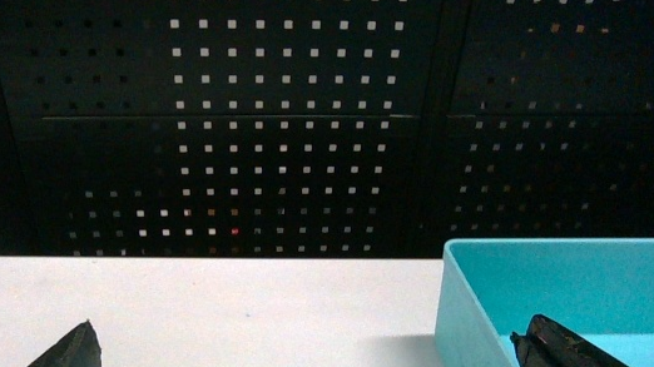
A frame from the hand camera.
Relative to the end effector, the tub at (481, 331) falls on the right.
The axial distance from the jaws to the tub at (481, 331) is 18.4 cm.
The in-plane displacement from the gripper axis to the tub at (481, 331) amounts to 13.8 cm to the right and 16.4 cm down.
